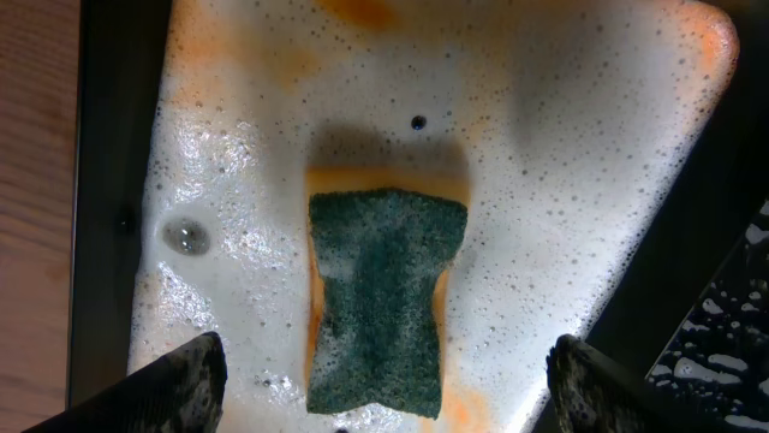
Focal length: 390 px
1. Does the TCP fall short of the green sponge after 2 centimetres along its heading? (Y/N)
Y.
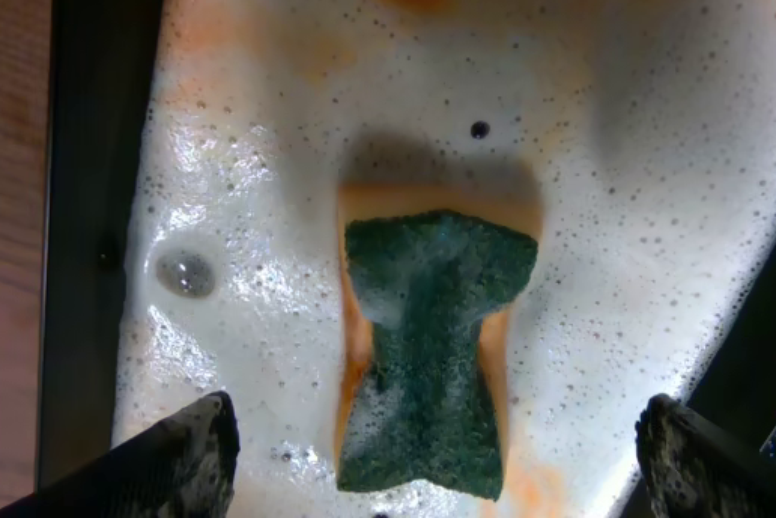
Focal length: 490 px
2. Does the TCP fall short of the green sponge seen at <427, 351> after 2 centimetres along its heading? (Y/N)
Y.
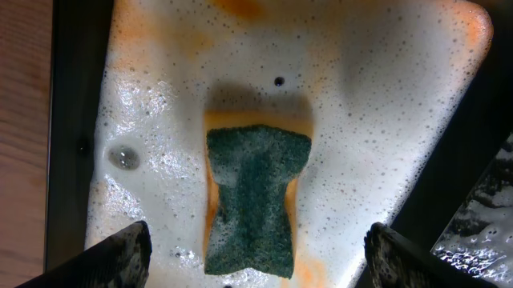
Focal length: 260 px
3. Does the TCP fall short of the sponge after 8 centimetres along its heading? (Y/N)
N.
